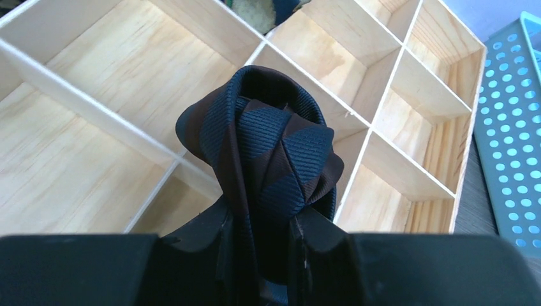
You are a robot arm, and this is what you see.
Question: Which one is closer up, the spot at pixel (x=22, y=159) or the spot at pixel (x=207, y=153)?
Answer: The spot at pixel (x=207, y=153).

Question: Which one is closer up, the spot at pixel (x=152, y=286) or the spot at pixel (x=234, y=136)?
Answer: The spot at pixel (x=152, y=286).

Question: Which one is closer up, the spot at pixel (x=502, y=104) or the spot at pixel (x=145, y=229)?
Answer: The spot at pixel (x=145, y=229).

Question: What's the depth of the spot at pixel (x=465, y=64) in this frame (cm)? Roughly is fine.
Answer: 34 cm.

